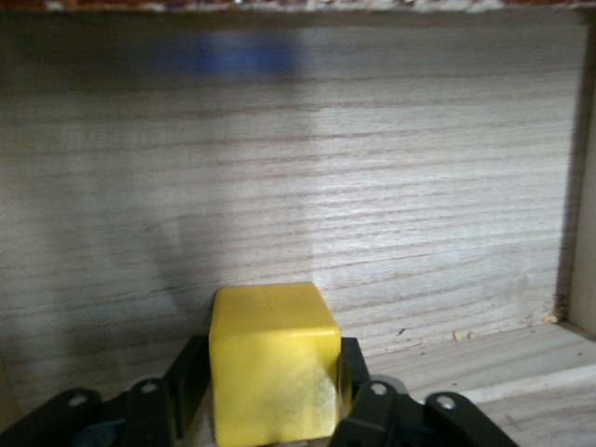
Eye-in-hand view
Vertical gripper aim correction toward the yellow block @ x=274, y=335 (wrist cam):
Up.
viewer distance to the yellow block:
13.5 centimetres.
